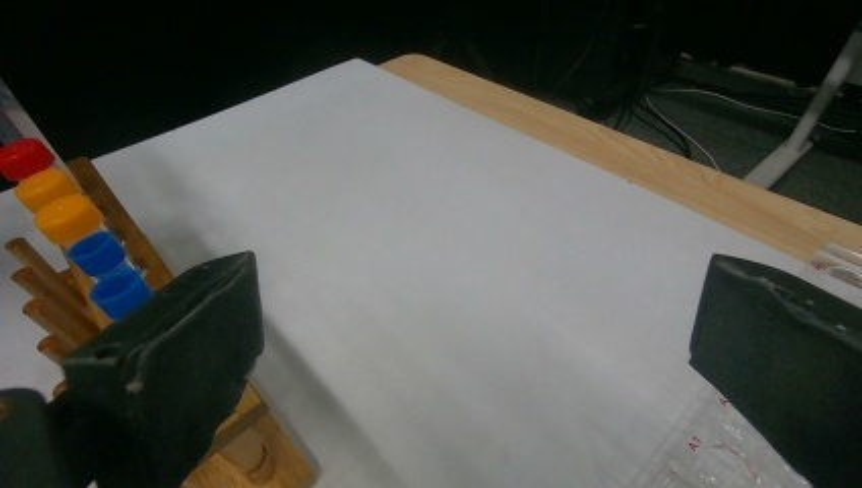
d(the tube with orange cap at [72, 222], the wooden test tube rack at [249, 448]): 4.7 inches
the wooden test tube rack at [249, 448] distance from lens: 7.4 inches
